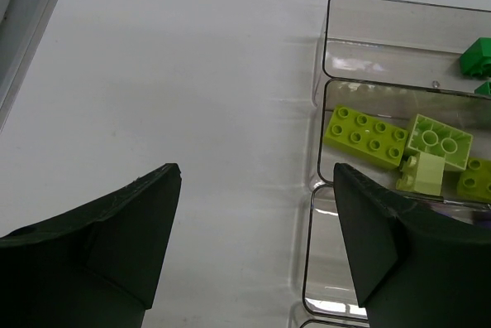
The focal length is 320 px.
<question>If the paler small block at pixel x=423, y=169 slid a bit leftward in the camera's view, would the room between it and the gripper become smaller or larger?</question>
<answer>smaller</answer>
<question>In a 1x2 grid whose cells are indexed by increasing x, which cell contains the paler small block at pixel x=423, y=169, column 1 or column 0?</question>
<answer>column 1</answer>
